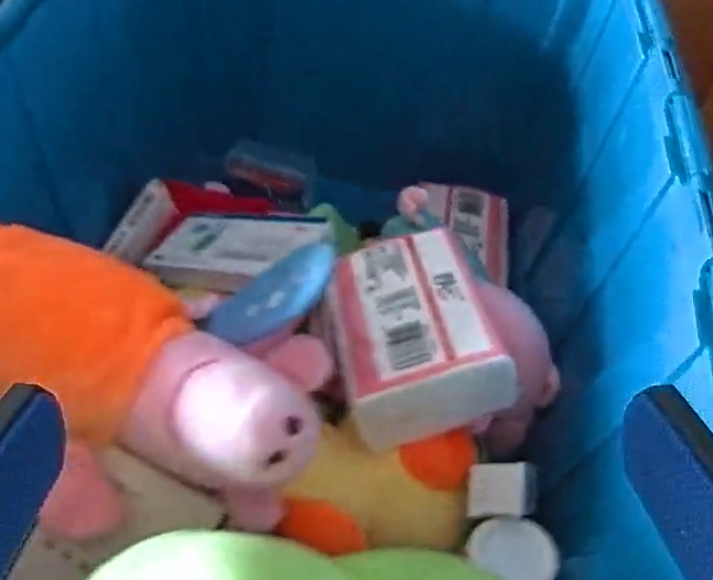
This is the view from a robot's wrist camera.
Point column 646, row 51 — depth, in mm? 375
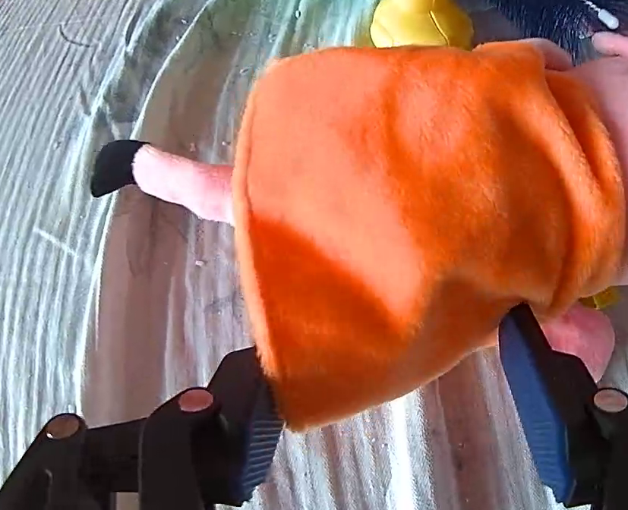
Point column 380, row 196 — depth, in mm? 96
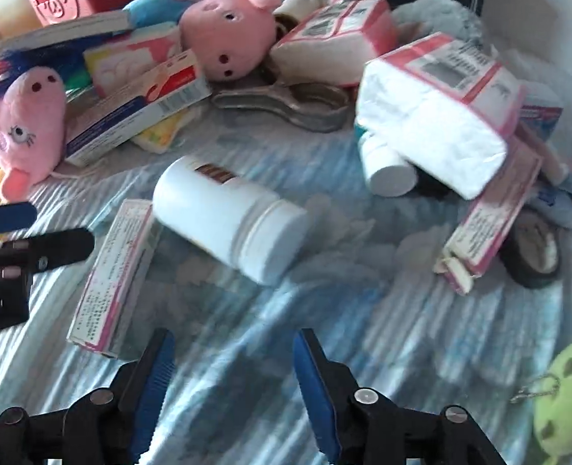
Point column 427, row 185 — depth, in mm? 200
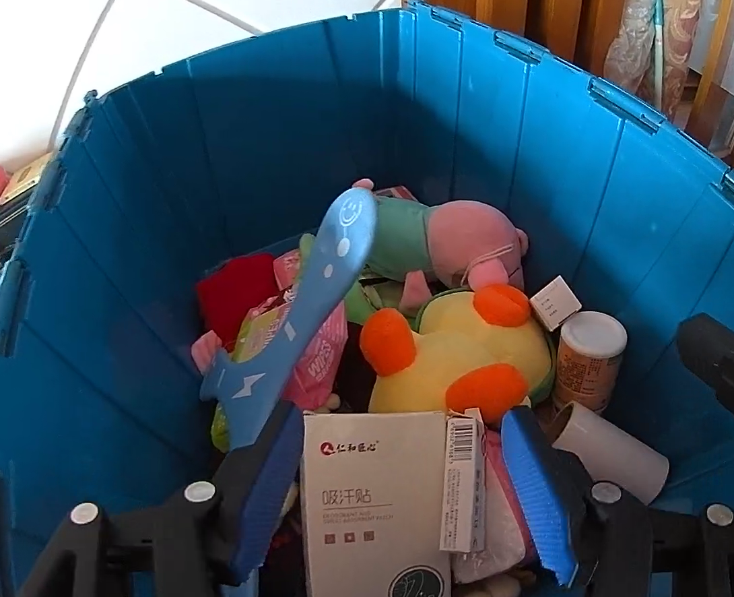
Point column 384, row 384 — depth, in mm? 264
